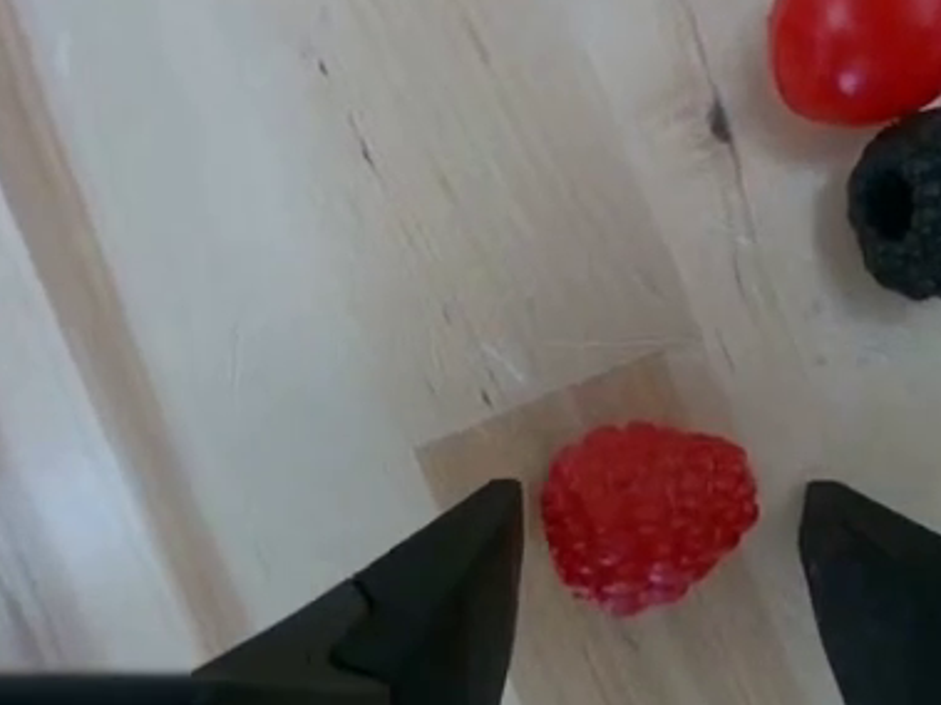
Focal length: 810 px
How wide does the raspberry @ (649,515) measure?
A. 0.4 in
B. 0.6 in
C. 1.0 in
C

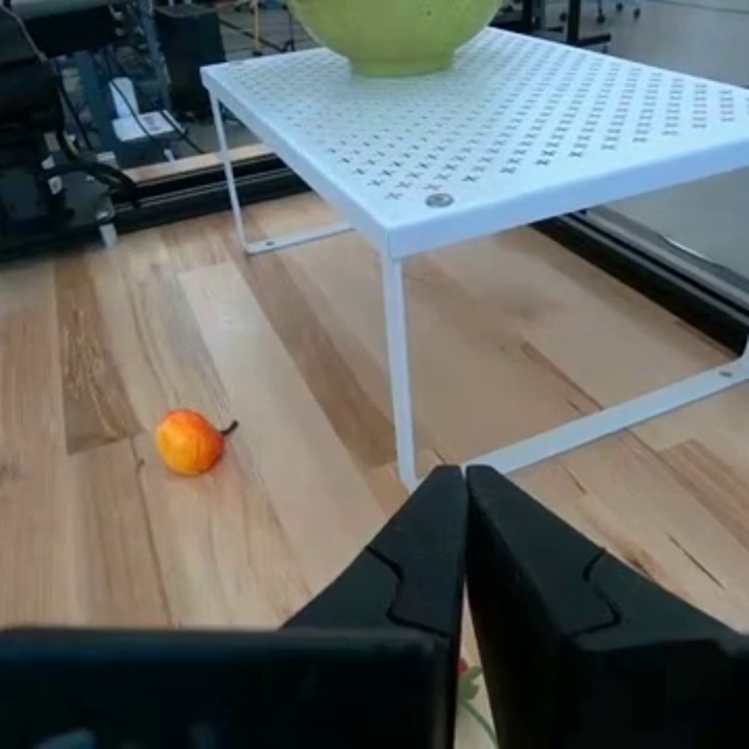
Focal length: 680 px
How wide does the lone small orange fruit @ (186,442) measure?
A. 1.3 in
B. 2.6 in
A

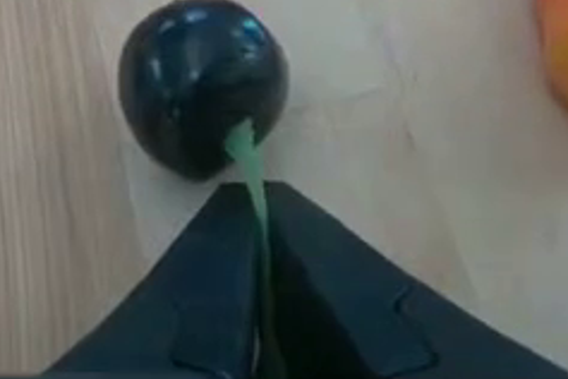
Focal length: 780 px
How wide does the dark cherry @ (204,85) measure?
0.9 in

